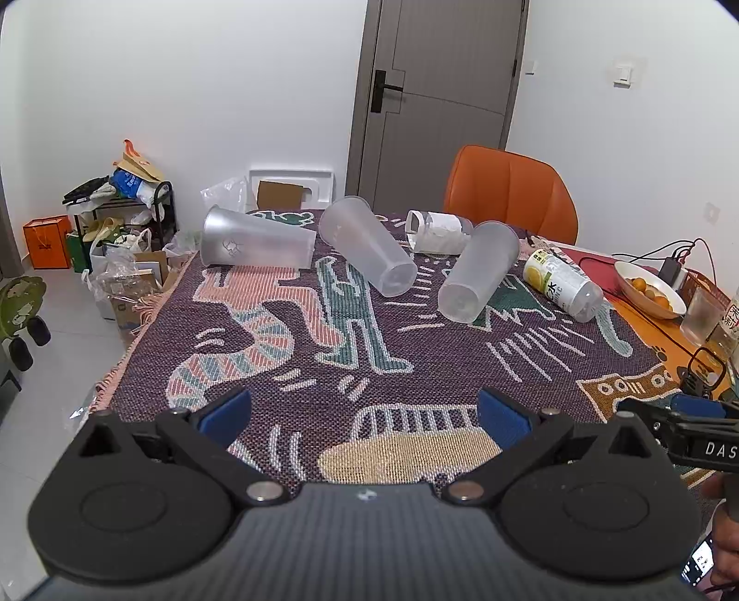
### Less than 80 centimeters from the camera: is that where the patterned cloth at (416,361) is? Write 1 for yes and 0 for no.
1

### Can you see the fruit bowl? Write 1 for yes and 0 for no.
1

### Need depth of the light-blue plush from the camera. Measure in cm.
Can't see any light-blue plush.

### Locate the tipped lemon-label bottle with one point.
(560,284)

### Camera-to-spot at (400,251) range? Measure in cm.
41.5 centimeters.

